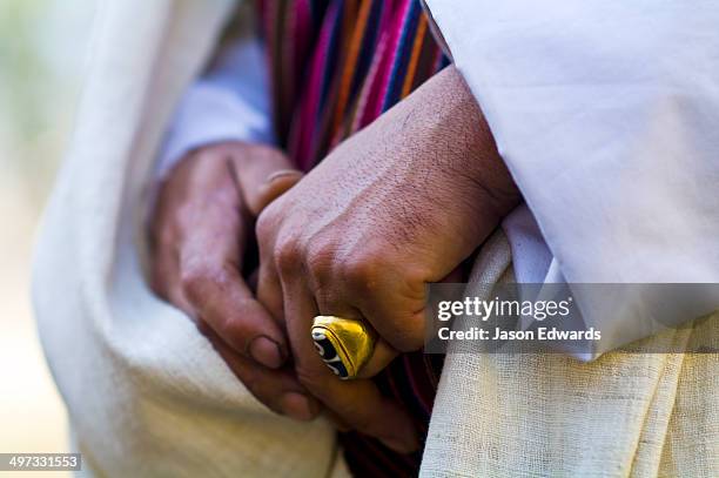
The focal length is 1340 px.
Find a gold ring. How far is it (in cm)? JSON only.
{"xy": [343, 344], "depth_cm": 59.6}
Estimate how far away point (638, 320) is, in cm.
56.4
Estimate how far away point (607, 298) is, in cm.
55.5
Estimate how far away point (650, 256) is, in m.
0.553
